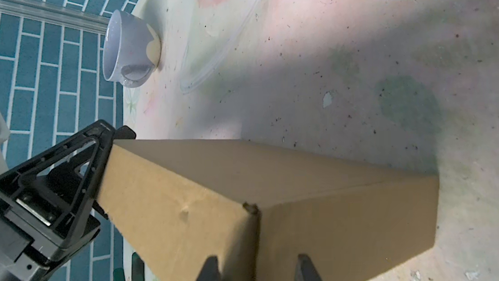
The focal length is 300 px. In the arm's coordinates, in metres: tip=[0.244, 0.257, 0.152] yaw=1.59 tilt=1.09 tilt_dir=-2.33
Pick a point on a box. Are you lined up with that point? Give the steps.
Box: pixel (236, 188)
Where the gripper would land if it went straight down: (267, 267)
Error right in the picture ≈ -0.020 m
Error up in the picture ≈ 0.021 m
Picture right, in the arm's axes = (cos(yaw), sin(yaw)) = (cos(1.59), sin(1.59)) = (-0.019, 1.000)
Picture up, in the arm's axes = (-sin(yaw), cos(yaw)) = (-1.000, -0.019)
Move = error right × picture right + error up × picture up = -0.020 × (-0.019, 1.000) + 0.021 × (-1.000, -0.019) = (-0.021, -0.020) m
Goal = tip + move = (0.244, 0.257) + (-0.021, -0.020) = (0.223, 0.237) m
Distance to move = √((-0.021)² + (-0.020)²) = 0.029 m
Lined up (within 0.02 m)? 0.029 ≥ 0.02, so no
